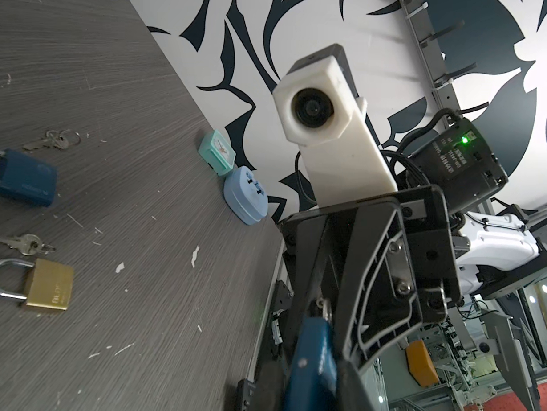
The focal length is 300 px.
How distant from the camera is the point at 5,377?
21.3 cm

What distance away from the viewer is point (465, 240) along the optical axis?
29.4 centimetres

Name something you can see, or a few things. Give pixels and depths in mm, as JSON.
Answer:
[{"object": "brass padlock", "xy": [46, 286], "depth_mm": 247}]

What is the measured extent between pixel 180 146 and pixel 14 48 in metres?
0.214

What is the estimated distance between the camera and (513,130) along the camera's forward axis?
593mm

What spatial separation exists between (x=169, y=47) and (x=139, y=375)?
58.8 cm

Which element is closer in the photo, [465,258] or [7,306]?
[7,306]

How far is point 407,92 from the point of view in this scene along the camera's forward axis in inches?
23.90

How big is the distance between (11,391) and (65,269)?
8.1cm

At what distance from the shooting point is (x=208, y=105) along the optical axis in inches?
27.07

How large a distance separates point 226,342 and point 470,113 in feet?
2.051

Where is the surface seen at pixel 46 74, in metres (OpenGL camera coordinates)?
(-0.236, 0.128, -0.346)

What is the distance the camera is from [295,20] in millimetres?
594

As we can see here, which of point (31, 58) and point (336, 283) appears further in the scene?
point (31, 58)

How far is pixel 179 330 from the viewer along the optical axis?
34.3 centimetres

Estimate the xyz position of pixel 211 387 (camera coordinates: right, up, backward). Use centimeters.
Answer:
(-6.8, -19.2, -34.5)

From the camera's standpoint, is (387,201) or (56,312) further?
(56,312)

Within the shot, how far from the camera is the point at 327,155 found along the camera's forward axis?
166mm
